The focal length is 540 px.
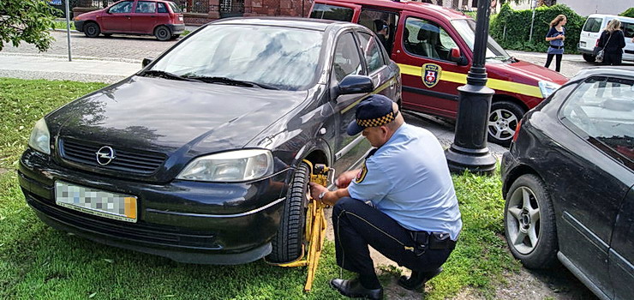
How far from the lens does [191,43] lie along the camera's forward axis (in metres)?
4.67

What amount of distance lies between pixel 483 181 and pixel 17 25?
5695 mm

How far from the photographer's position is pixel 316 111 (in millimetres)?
3781

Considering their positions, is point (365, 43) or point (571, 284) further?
point (365, 43)

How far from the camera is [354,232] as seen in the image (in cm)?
307

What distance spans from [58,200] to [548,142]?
312cm

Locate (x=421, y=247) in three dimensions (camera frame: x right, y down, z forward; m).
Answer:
(0.57, 0.53, 2.95)

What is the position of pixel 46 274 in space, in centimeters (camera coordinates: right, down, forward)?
(-161, 74, 324)

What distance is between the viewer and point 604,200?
2.91 metres

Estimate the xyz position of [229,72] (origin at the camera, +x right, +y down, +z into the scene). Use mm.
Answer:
(-674, -595, 4164)

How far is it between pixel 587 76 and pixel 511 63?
4093 millimetres

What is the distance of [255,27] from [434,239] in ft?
8.41

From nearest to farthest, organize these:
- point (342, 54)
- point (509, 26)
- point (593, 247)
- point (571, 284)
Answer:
point (593, 247) < point (571, 284) < point (342, 54) < point (509, 26)

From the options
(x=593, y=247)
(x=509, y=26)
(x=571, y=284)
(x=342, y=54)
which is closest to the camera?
(x=593, y=247)

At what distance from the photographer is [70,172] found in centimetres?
310

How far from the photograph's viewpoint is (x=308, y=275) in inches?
130

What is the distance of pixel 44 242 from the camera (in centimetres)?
362

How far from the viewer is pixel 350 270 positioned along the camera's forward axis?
10.5 feet

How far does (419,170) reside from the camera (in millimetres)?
2865

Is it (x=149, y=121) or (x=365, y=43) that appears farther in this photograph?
(x=365, y=43)

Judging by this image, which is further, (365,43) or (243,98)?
(365,43)

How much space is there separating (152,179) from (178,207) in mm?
215

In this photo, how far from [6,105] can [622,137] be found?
24.3 feet
